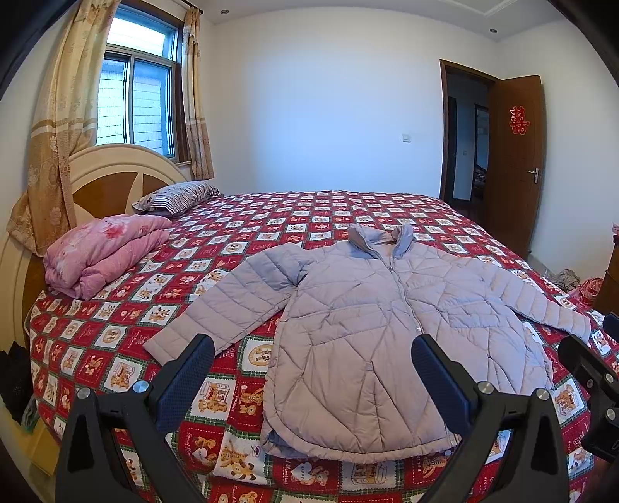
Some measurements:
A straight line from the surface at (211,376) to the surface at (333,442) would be 0.7 ft long.
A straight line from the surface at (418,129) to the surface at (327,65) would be 3.7 ft long.
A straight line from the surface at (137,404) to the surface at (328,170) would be 8.1 ft long.
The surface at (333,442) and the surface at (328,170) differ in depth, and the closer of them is the surface at (333,442).
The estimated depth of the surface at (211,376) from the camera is 1.1 ft.
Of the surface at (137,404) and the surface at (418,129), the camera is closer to the surface at (137,404).
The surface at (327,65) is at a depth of 5.7 ft.
